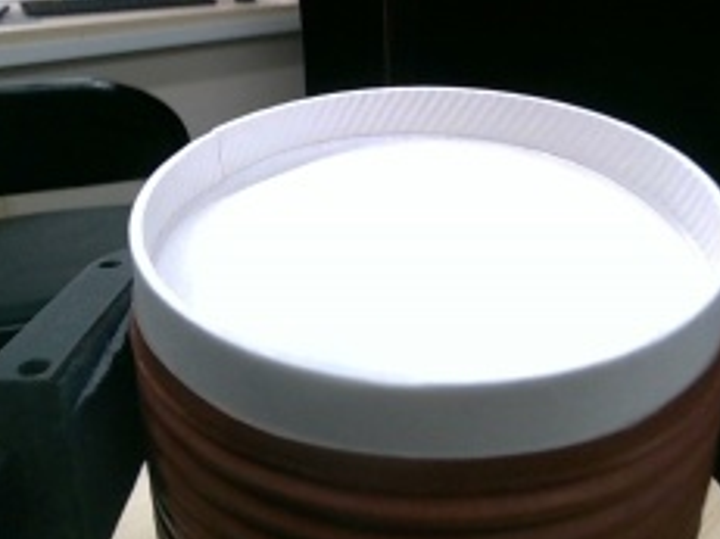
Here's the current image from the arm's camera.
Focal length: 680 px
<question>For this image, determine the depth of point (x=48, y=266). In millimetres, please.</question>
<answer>Approximately 1112 mm.</answer>
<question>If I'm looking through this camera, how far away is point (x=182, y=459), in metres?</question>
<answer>I'd estimate 0.068 m.</answer>
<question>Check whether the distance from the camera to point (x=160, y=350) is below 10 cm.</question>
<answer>yes</answer>
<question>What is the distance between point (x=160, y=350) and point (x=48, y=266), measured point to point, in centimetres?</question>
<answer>Just about 115.9 cm.</answer>
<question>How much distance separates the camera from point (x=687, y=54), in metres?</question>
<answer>The camera is 0.925 m from point (x=687, y=54).</answer>
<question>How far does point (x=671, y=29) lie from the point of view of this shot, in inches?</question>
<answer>Around 36.8 in.</answer>
